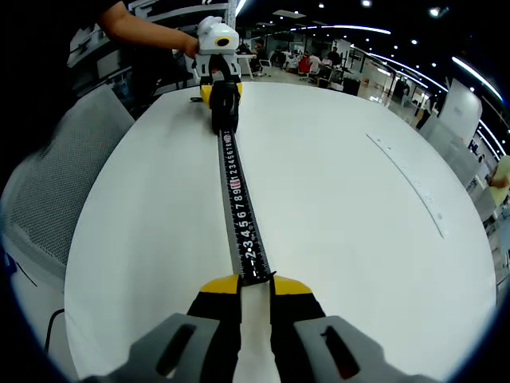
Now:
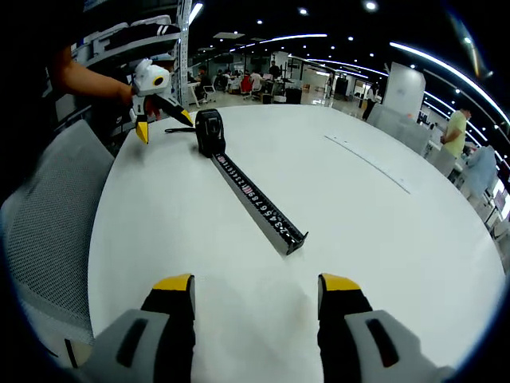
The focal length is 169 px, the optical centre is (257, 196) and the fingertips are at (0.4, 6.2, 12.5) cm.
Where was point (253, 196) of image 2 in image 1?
[237, 195]
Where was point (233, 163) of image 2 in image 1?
[235, 146]
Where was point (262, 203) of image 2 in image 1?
[242, 207]
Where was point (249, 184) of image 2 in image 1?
[240, 178]
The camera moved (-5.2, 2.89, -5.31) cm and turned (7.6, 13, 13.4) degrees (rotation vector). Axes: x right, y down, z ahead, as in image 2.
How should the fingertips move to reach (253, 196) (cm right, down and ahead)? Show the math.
In image 1: (237, 195)
Lens distortion: small
Corrected for the turn = (237, 195) rotated by (-7.6, -13, -13.4) degrees = (199, 228)
Shift in x = 199 − 253 = -54 px
Pixels from centre = 199 − 257 = -58 px
Depth = (focal length × move right − pixels from centre × move ahead) ÷ shift = (169 × (-5.2) − (-58) × (-5.31)) ÷ (-54) = (-878.8 − 307.98) ÷ (-54) = -1186.78 ÷ (-54) = 22.0 cm
Right of the camera = (x − centre x) × depth ÷ focal length = (253 − 257) × 22.0 ÷ 169 = -0.5 cm
Down from the camera = (y − centre y) × depth ÷ focal length = (196 − 196) × 22.0 ÷ 169 = 0.0 cm
Offset = (right, down, depth) − fingertips = (-0.5, 0.0, 22.0) − (0.4, 6.2, 12.5) = (-0.9, -6.2, 9.5) cm
Between the fingers? no
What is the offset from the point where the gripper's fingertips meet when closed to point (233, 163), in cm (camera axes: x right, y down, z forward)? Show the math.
In image 1: (235, 146)
Lens distortion: small
Corrected for the turn = (235, 146) rotated by (-7.6, -13, -13.4) degrees = (187, 178)
Shift in x = 187 − 233 = -46 px
Pixels from centre = 187 − 257 = -70 px
Depth = (focal length × move right − pixels from centre × move ahead) ÷ shift = (169 × (-5.2) − (-70) × (-5.31)) ÷ (-46) = (-878.8 − 371.7) ÷ (-46) = -1250.5 ÷ (-46) = 27.2 cm
Right of the camera ≈ -4.1 cm
Down from the camera ≈ -5.4 cm
Offset = (right, down, depth) − fingertips = (-4.1, -5.4, 27.2) − (0.4, 6.2, 12.5) = (-4.5, -11.6, 14.7) cm
Between the fingers? no
